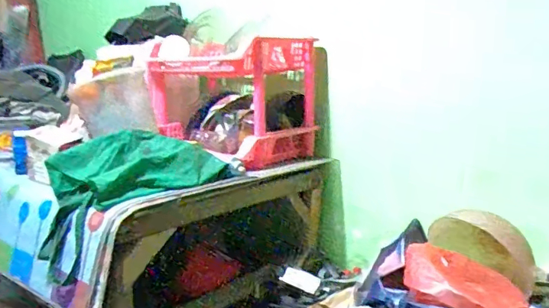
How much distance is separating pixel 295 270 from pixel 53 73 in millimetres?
1563

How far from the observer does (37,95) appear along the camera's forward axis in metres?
2.16

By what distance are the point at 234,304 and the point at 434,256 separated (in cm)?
56.0

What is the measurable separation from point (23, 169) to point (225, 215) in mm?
563

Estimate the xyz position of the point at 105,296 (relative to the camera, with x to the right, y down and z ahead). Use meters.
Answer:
(-0.352, 0.297, 1.040)

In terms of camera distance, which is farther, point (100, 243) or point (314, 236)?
point (314, 236)

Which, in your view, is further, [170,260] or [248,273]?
[248,273]

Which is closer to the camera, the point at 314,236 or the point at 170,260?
the point at 170,260

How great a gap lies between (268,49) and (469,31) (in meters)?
1.00

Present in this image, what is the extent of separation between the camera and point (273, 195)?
1350mm

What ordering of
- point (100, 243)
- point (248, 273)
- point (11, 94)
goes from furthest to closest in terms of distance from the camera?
1. point (11, 94)
2. point (248, 273)
3. point (100, 243)

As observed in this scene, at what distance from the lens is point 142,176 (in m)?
1.08

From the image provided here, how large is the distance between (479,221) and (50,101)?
73.35 inches

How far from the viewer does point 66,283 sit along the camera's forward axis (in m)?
1.05

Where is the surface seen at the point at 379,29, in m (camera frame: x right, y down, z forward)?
(0.423, -0.501, 2.010)

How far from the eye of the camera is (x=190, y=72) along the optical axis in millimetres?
1583

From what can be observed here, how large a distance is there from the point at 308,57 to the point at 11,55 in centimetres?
145.2

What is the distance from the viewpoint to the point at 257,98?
1.31 metres

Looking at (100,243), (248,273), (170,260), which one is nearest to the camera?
(100,243)

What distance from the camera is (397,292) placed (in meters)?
1.01

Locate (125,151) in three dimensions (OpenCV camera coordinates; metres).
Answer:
(-0.359, -0.006, 1.208)

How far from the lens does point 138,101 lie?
4.646 ft

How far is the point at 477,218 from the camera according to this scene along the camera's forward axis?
3.625 feet
